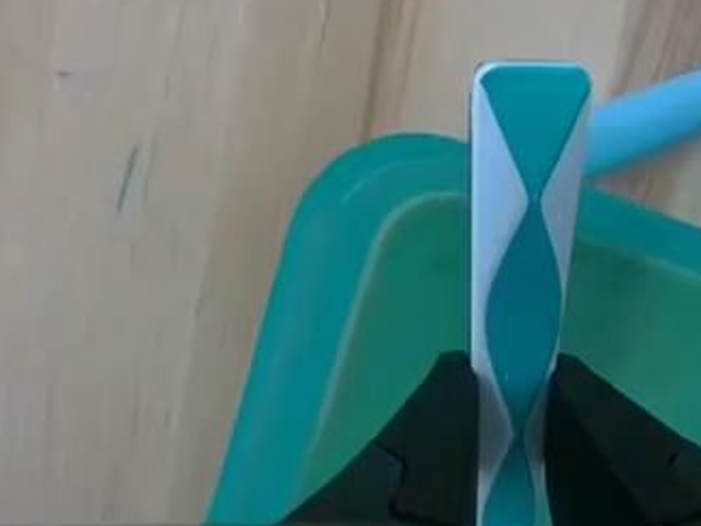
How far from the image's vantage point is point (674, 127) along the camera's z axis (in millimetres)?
149

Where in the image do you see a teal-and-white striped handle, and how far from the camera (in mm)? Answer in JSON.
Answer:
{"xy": [528, 192], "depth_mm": 87}

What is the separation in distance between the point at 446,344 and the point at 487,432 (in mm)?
71

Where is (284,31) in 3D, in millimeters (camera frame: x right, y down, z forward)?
(-15, -54, 165)

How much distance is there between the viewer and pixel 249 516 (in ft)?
0.59

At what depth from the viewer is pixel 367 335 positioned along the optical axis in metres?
0.17

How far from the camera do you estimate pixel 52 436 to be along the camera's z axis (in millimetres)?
185

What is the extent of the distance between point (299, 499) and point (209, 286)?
57mm

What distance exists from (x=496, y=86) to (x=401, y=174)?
0.262 ft

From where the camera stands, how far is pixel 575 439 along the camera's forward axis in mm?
80

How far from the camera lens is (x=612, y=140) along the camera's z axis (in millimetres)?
150

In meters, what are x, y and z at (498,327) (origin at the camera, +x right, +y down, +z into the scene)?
(0.020, 0.009, 0.092)

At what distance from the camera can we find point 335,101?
0.17 m

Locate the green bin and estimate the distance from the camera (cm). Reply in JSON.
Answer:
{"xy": [697, 383], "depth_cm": 16.0}

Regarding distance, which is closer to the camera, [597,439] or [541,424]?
[597,439]

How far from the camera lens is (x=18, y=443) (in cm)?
18.6

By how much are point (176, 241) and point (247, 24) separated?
0.177ft

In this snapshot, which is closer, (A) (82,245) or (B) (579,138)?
(B) (579,138)
